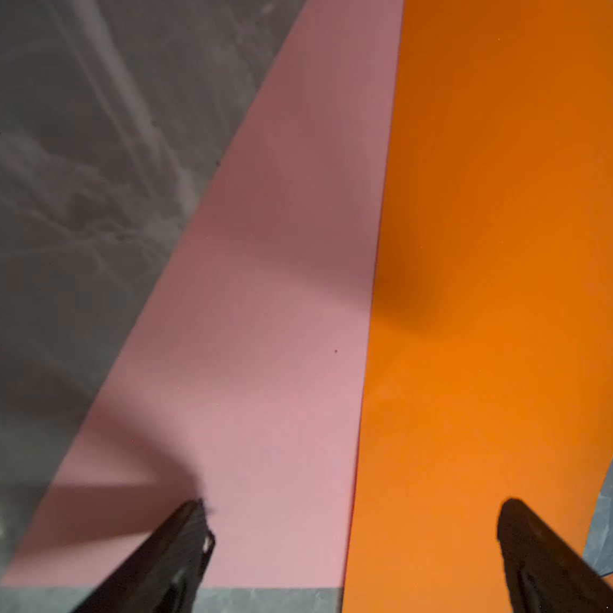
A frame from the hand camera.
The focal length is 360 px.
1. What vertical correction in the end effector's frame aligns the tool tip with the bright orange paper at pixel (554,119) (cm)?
8.9 centimeters up
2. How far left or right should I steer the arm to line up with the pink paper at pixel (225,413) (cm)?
3.4 centimeters left
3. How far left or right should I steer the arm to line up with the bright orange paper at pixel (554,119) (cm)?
7.1 centimeters right
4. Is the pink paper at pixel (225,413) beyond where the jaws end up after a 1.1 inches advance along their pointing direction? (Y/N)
N
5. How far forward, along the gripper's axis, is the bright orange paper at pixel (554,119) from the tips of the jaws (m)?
around 0.081 meters
